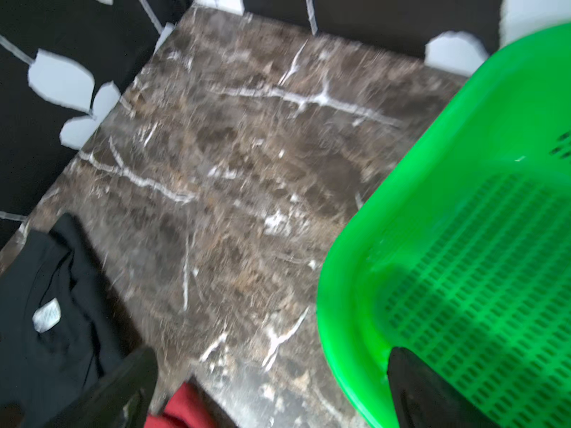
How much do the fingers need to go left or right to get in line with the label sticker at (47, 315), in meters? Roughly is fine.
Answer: left: 0.31 meters
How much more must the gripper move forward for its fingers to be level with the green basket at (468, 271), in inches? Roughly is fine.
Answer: 4 inches
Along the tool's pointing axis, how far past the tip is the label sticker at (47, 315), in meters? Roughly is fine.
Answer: 0.17 meters
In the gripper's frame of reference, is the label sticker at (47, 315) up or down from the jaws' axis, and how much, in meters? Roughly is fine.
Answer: down: 0.17 meters
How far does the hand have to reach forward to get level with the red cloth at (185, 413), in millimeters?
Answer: 65 millimeters
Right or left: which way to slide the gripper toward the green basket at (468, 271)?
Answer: right
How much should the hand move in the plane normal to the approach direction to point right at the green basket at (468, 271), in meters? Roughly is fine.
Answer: right: 0.17 meters; down: 0.04 meters
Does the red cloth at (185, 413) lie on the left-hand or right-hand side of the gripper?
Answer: left
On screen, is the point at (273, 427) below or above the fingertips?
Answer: below
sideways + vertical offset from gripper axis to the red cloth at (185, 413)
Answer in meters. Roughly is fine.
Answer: left: 0.08 meters; down: 0.17 meters
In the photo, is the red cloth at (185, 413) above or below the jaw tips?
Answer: below
